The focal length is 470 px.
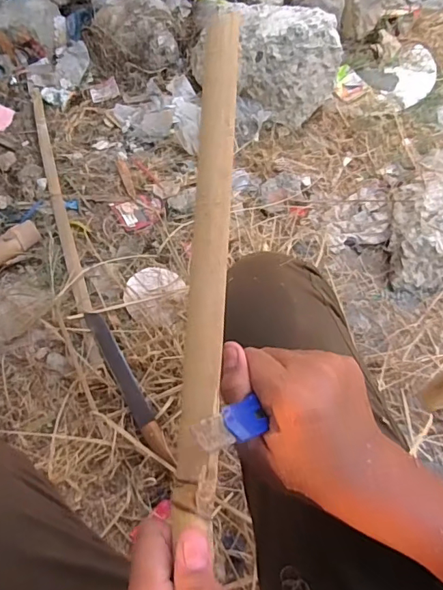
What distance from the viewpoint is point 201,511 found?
269 mm

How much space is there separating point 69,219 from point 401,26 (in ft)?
3.42

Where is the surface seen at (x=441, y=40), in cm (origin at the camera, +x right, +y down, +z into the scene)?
(59.8, -69.8, 128.9)

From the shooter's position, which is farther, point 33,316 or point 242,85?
point 242,85

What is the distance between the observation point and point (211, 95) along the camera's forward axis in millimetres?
297

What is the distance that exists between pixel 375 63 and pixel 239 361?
1.21 metres

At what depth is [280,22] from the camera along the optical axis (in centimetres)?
100.0

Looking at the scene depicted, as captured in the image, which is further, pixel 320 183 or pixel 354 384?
pixel 320 183

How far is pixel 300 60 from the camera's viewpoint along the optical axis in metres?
1.01

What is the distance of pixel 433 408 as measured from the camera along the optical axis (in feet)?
2.69

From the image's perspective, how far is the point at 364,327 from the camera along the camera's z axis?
0.91 meters

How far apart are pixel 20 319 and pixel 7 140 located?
19.49 inches

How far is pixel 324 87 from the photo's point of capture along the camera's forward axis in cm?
109.0

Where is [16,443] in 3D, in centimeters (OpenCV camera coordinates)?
(-33.1, 23.6, 75.4)

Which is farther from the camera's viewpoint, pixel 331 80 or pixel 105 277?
pixel 331 80

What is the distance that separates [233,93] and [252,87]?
875 millimetres

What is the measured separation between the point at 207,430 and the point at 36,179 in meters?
0.92

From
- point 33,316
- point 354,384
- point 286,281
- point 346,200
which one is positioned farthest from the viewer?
point 346,200

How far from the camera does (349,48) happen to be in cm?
124.1

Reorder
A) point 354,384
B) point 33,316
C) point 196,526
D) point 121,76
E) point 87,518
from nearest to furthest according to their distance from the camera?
point 196,526, point 354,384, point 87,518, point 33,316, point 121,76

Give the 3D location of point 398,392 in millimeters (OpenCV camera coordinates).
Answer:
(302, 165, 843)

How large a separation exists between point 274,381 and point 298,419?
2.6cm

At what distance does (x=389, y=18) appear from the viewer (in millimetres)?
1277
